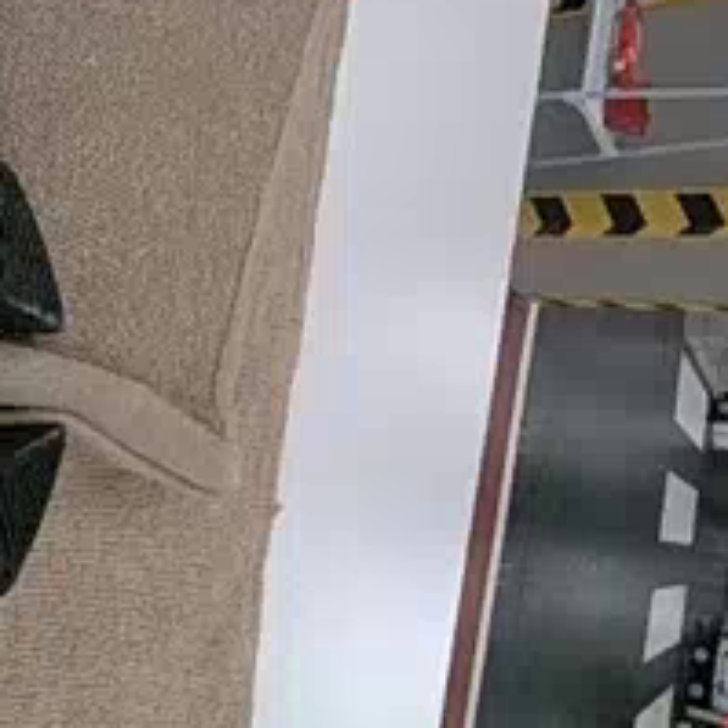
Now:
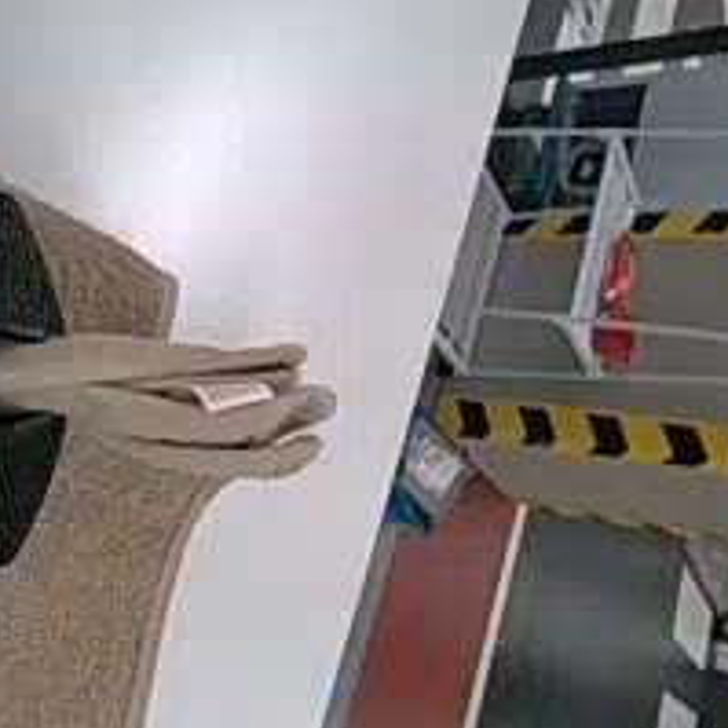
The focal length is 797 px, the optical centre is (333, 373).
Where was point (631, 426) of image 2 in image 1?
[646, 201]
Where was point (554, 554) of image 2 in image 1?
[564, 351]
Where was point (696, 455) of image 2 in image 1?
[712, 222]
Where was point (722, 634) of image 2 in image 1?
[718, 414]
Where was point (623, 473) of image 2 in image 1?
[639, 252]
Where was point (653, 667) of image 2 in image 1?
[657, 451]
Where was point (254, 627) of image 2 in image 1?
[443, 309]
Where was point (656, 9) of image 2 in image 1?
out of view
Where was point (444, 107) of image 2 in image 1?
out of view
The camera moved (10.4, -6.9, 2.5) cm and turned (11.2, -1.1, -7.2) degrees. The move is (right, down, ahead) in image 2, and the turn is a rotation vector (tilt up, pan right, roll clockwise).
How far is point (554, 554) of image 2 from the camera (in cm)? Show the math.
Match in image 1: (564, 351)
Lens distortion: small
Without the rotation = (564, 351) rotated by (-11.2, 1.1, 7.2) degrees = (576, 539)
Parallax in x = 576 − 554 = 22 px
Pixels from centre = 576 − 333 = 243 px
Depth = (focal length × move right − pixels from centre × move ahead) ÷ parallax = (797 × 10.4 − 243 × 2.5) ÷ 22 = (8288.8 − 607.5) ÷ 22 = 7681.3 ÷ 22 = 349.2 cm
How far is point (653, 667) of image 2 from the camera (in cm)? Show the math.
Match in image 1: (657, 451)
Lens distortion: small
Without the rotation = (657, 451) rotated by (-11.2, 1.1, 7.2) degrees = (667, 658)
Parallax in x = 667 − 653 = 14 px
Pixels from centre = 667 − 333 = 334 px
Depth = (focal length × move right − pixels from centre × move ahead) ÷ parallax = (797 × 10.4 − 334 × 2.5) ÷ 14 = (8288.8 − 835) ÷ 14 = 7453.8 ÷ 14 = 532.4 cm
